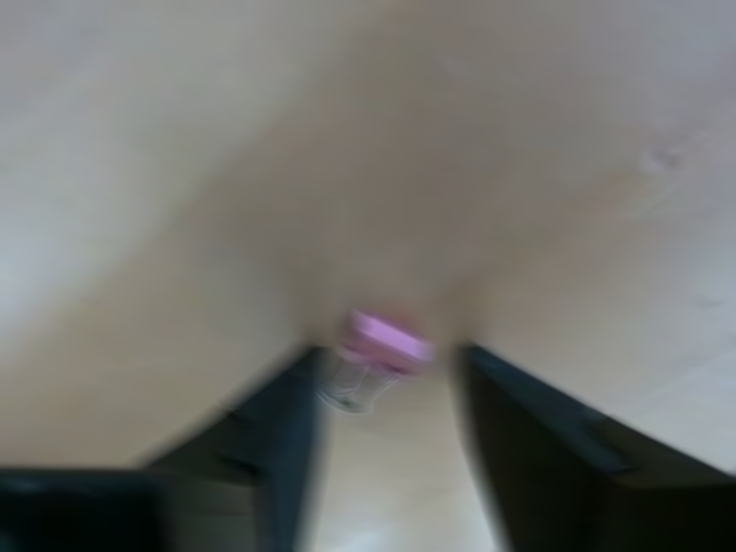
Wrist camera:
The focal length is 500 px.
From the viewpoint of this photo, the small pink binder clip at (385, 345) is 4.1 inches away.
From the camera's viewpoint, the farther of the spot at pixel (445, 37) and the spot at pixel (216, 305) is the spot at pixel (216, 305).
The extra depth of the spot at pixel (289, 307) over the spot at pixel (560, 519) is 1.6 inches.
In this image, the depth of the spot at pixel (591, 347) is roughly 4.3 inches.
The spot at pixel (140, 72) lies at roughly 3.3 inches from the camera.
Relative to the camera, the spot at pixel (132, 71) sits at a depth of 3.3 inches.
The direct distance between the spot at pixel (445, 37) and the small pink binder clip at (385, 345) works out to 2.3 inches.
